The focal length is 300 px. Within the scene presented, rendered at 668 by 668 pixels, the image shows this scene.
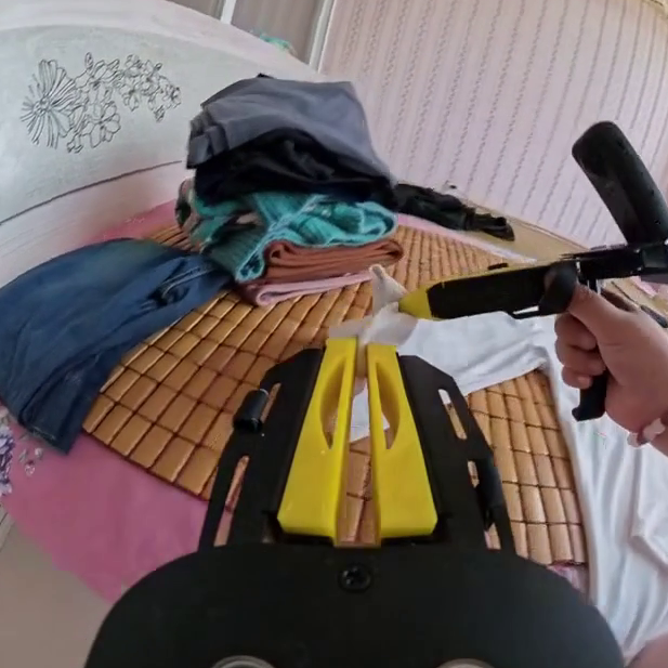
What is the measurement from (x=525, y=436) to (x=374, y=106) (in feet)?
6.964

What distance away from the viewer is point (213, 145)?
0.326 m

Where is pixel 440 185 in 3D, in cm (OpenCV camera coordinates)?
(71.1, -102.7, 186.7)

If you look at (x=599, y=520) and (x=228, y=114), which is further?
(x=228, y=114)

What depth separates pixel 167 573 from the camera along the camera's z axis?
1.76 inches

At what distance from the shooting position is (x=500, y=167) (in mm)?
1672

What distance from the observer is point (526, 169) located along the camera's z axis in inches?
63.69

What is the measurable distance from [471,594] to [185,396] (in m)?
0.355

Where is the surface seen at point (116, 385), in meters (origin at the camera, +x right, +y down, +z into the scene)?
(-0.270, 0.062, 0.322)

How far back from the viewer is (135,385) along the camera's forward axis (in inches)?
12.93

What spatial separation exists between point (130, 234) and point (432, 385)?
0.765 m

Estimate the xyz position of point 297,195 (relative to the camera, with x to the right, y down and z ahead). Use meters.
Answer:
(-0.053, -0.188, 0.391)

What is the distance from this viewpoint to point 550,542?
0.217m

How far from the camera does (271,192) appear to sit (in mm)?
387

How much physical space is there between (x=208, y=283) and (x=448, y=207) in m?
1.046

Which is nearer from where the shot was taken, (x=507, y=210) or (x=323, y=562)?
(x=323, y=562)

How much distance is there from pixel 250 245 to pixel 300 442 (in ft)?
1.269

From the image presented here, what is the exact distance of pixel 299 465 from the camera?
73mm

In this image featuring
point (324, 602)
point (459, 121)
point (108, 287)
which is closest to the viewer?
point (324, 602)

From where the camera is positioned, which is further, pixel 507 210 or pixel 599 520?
pixel 507 210

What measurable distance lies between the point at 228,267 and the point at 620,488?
63.8 cm

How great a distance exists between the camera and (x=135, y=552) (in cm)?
19.3

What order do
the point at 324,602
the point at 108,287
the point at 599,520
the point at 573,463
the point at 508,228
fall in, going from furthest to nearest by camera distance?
1. the point at 508,228
2. the point at 108,287
3. the point at 573,463
4. the point at 599,520
5. the point at 324,602
